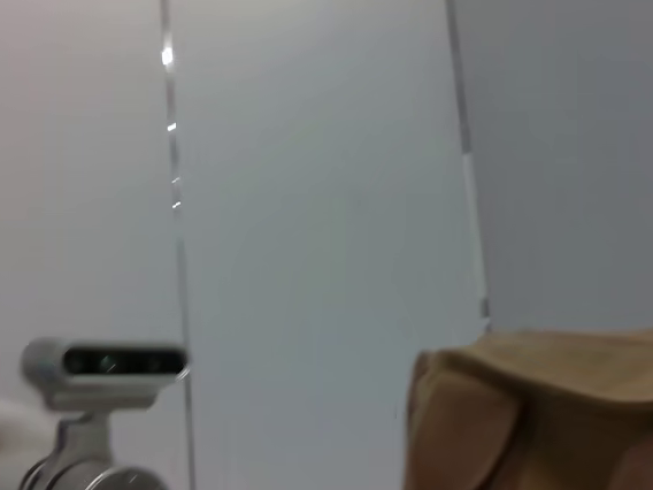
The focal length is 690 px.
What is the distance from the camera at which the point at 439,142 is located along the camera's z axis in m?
0.962

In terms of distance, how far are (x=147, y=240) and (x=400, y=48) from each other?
16.88 inches

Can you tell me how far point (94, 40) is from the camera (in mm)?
815

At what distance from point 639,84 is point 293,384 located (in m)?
0.514

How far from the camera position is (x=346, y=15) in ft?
3.052

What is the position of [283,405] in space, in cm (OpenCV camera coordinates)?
(-5.3, 19.7, 85.3)

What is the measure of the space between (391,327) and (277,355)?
0.523 ft

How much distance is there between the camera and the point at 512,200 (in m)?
0.919

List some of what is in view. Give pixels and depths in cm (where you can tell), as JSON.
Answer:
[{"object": "bag", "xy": [552, 425]}, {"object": "grey wall", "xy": [323, 148], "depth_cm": 90.2}]

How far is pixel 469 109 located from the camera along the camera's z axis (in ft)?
3.231

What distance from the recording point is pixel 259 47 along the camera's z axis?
88.4cm

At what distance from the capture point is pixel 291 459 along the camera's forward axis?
850 mm

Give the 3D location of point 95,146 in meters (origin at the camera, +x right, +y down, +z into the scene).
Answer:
(-0.264, -0.112, 0.805)

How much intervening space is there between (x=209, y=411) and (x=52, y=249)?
10.10 inches

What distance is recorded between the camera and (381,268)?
0.915 metres
